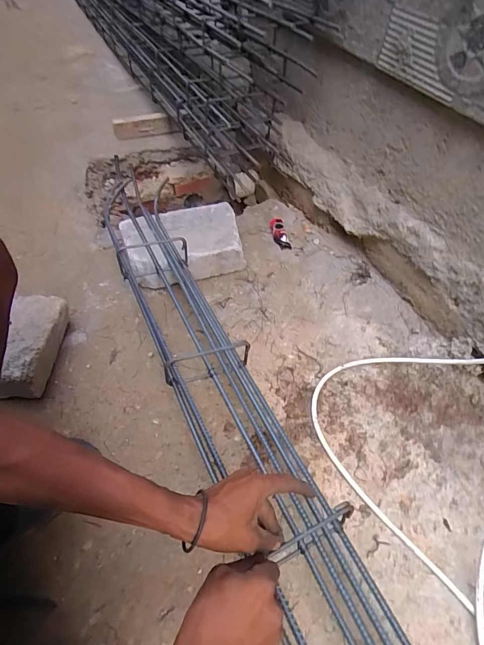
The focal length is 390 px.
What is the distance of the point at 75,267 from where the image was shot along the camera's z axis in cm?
98.7

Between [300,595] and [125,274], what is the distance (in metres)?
0.65

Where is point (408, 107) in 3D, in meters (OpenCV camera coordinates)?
(0.338, -0.436, 0.780)

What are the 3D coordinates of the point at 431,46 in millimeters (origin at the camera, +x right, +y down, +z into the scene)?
(337, -491, 686)

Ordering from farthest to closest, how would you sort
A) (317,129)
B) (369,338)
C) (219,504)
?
(317,129) > (369,338) > (219,504)

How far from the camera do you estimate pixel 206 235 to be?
0.96m

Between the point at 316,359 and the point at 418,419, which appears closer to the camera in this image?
the point at 418,419

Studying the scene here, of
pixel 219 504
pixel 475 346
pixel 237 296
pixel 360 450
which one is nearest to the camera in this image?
pixel 219 504

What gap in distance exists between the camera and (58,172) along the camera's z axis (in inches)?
53.80

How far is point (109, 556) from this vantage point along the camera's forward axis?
562 millimetres

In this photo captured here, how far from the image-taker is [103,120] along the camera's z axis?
5.342ft

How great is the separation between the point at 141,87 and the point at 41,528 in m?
2.07

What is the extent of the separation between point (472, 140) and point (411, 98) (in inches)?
7.22

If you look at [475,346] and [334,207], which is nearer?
[475,346]

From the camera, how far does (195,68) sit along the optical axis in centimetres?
133.5

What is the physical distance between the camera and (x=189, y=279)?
85.1 cm

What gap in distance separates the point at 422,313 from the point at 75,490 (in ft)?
2.57

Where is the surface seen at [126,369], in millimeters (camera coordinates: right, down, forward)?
(-232, 95, 776)

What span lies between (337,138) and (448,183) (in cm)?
37.6

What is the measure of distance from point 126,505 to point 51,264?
818mm

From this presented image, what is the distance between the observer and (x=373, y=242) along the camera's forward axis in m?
0.96

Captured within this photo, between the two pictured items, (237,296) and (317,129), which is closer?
(237,296)

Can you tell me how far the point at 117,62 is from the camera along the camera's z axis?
7.580 feet
